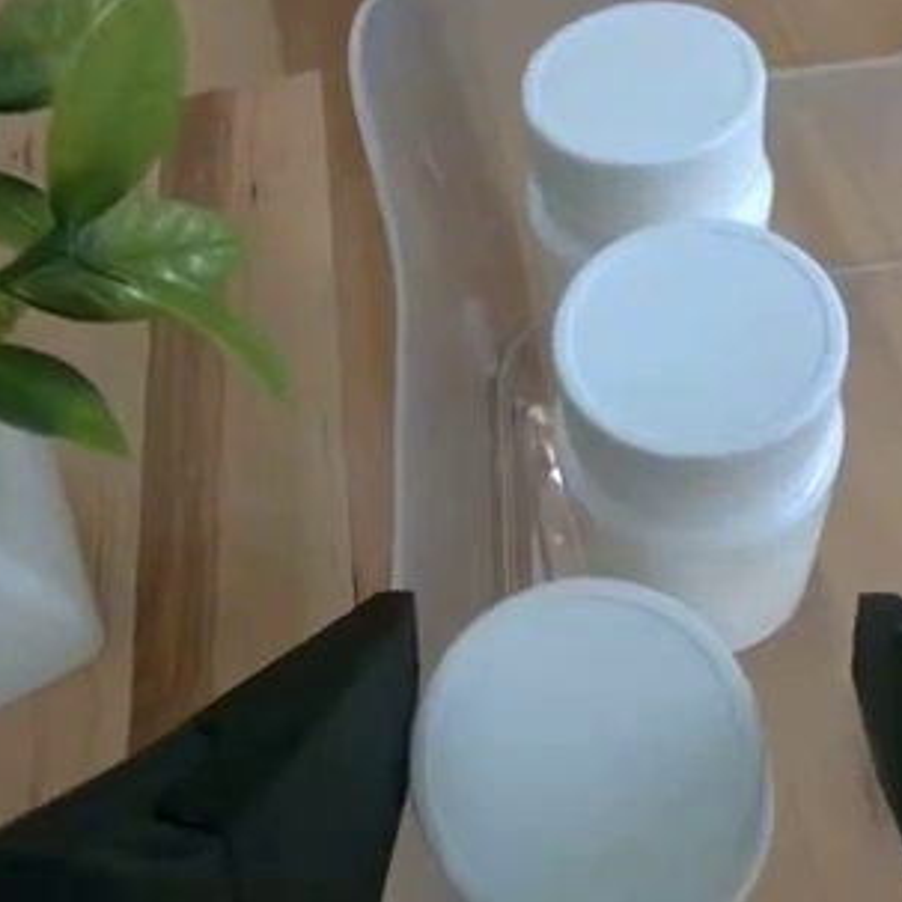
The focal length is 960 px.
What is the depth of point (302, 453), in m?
0.207
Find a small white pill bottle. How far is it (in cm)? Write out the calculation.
Pixel: (644, 84)
Opposite edges: (527, 152), (762, 139)
Apparent size = √((762 − 527)² + (152 − 139)²) = 235 px
Actual size ≈ 3.4 cm
Distance from the camera = focal length × actual size ÷ apparent size = 960 × 3.4 ÷ 235 = 13.9 cm
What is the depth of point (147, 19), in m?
0.101
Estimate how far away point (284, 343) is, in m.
0.223
